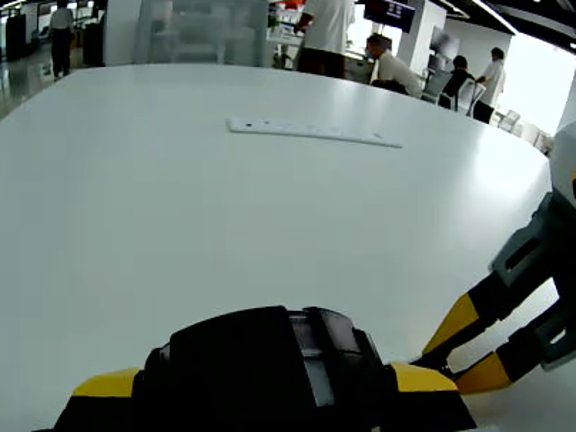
Who's farther from the camera here, the case near (258,397) or the surface at (151,207)?
=> the surface at (151,207)
Checking: how far is the surface at (425,10) from my camera right now? Use cm.
=> 461.9 cm
Which is further off, the surface at (70,261) or the surface at (260,73)?
=> the surface at (260,73)
Say the depth of the surface at (454,76). Use cm.
=> 310.7 cm
The surface at (519,113) is it farther from camera than the surface at (204,100)? Reply YES or NO.
=> YES
